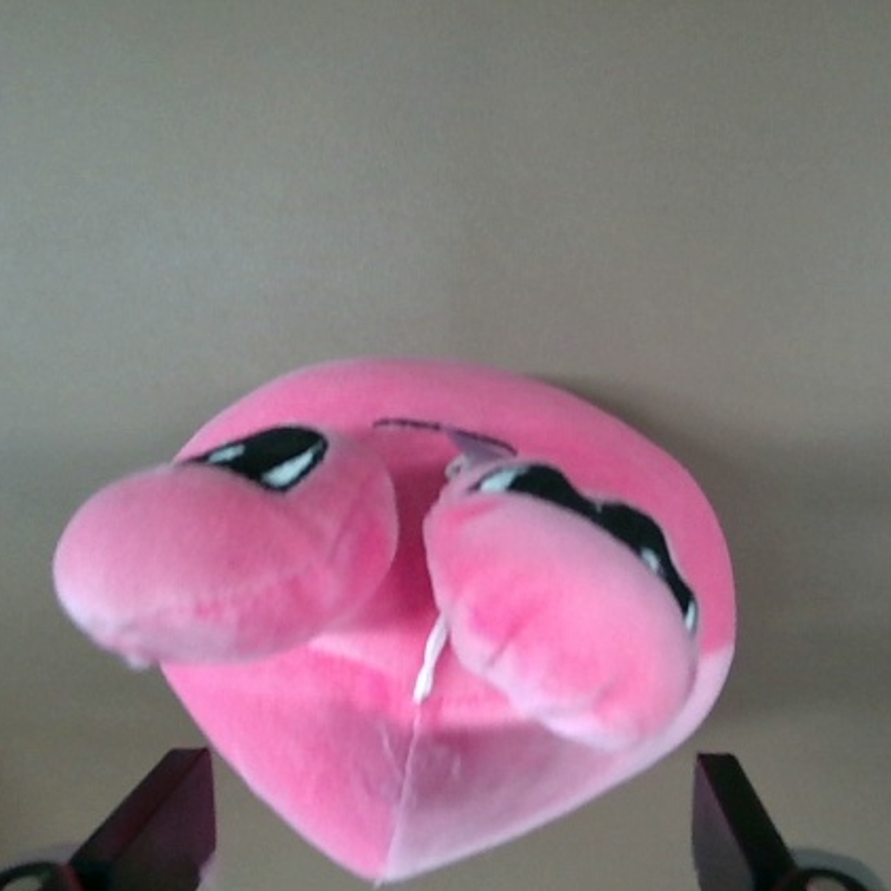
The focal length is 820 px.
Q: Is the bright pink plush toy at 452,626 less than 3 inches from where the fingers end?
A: yes
